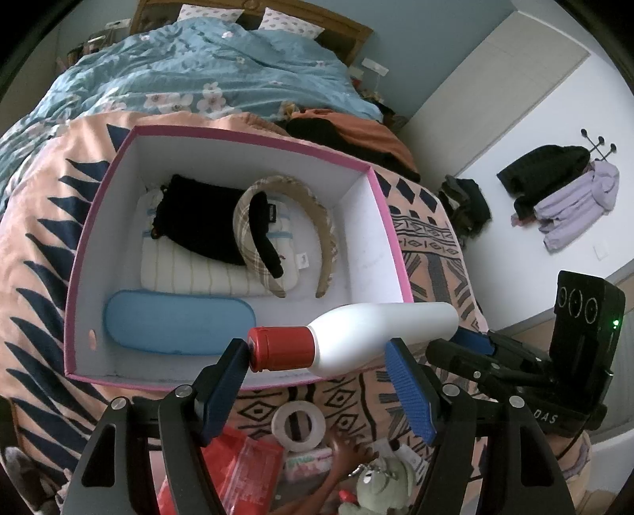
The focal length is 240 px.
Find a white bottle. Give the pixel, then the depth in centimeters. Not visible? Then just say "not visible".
(380, 337), 12 centimetres
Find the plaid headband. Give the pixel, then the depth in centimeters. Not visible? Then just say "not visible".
(285, 234), 30 centimetres
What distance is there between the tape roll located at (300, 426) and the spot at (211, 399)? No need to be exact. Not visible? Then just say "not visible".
Around 19 centimetres
